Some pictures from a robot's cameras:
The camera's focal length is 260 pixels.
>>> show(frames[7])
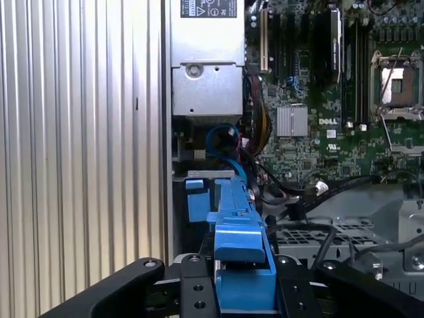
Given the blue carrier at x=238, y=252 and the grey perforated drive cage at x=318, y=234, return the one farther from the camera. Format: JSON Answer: {"answer": "grey perforated drive cage"}
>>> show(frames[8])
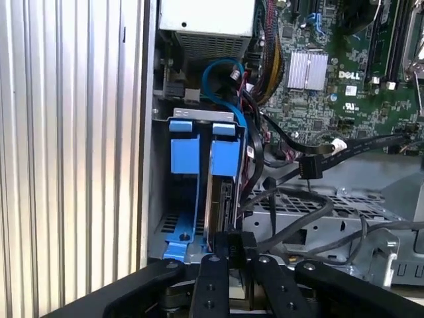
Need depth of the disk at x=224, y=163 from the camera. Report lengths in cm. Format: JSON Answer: {"answer_cm": 20}
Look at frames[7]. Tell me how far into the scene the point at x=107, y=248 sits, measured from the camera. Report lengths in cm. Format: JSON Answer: {"answer_cm": 40}
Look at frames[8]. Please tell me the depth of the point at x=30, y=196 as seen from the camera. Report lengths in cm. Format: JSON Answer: {"answer_cm": 36}
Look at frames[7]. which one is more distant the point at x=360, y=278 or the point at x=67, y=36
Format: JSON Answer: {"answer": "point at x=67, y=36"}
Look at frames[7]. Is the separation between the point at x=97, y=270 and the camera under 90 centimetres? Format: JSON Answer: {"answer": true}
